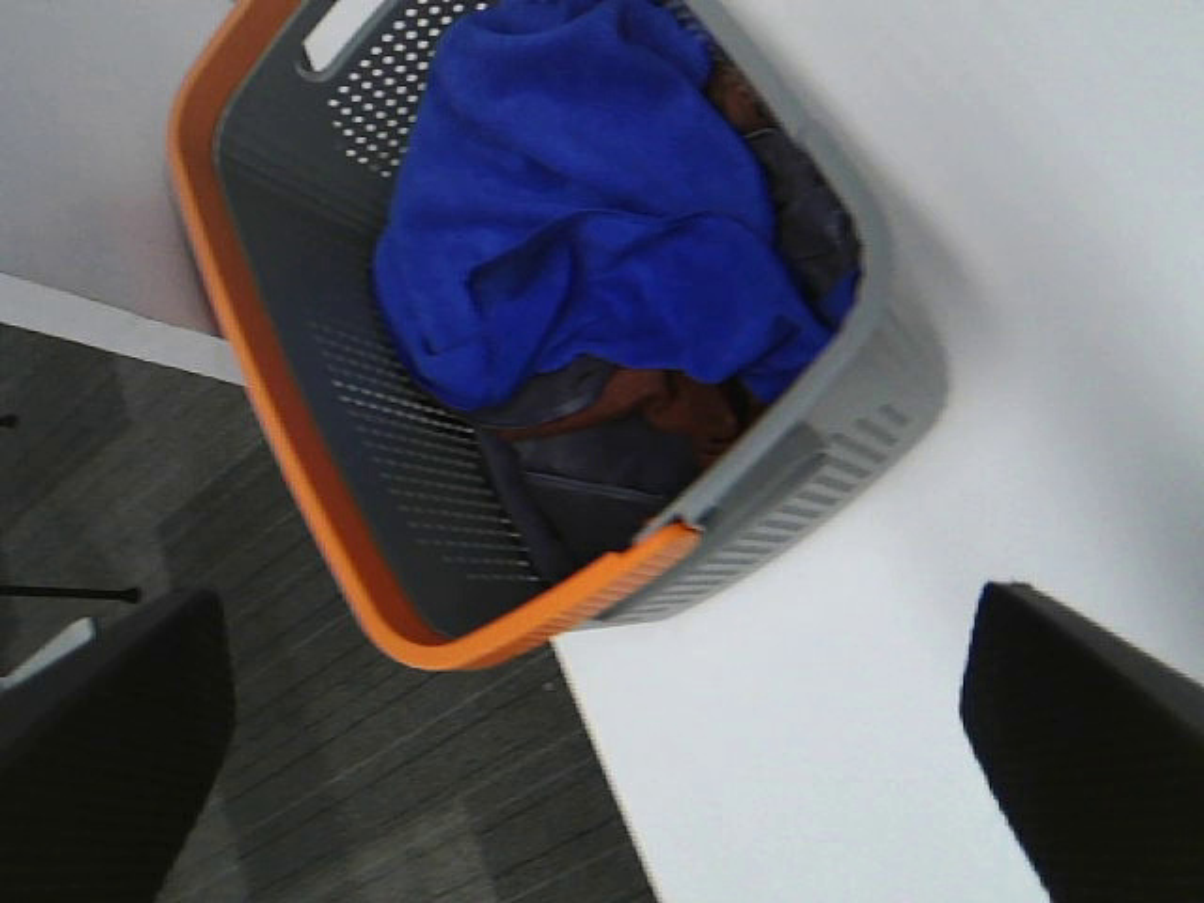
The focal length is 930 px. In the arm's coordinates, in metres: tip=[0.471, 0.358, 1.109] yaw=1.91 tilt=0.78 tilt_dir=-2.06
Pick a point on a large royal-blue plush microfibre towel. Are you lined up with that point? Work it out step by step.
Large royal-blue plush microfibre towel: pixel (586, 209)
Spot straight below the gripper: (1032, 611)
Error right in the image ≈ -0.187 m
Error up in the image ≈ 0.201 m
Image right, in the arm's axes = (cos(yaw), sin(yaw)) = (cos(1.91), sin(1.91)) = (-0.333, 0.943)
Image up, in the arm's axes = (-sin(yaw), cos(yaw)) = (-0.943, -0.333)
Move = error right × image right + error up × image up = -0.187 × (-0.333, 0.943) + 0.201 × (-0.943, -0.333) = (-0.127, -0.243) m
Goal = tip + move = (0.471, 0.358) + (-0.127, -0.243) = (0.344, 0.115) m
Length of the move = √((-0.127)² + (-0.243)²) = 0.274 m
Lined up (within 0.02 m)? 0.274 ≥ 0.02, so no
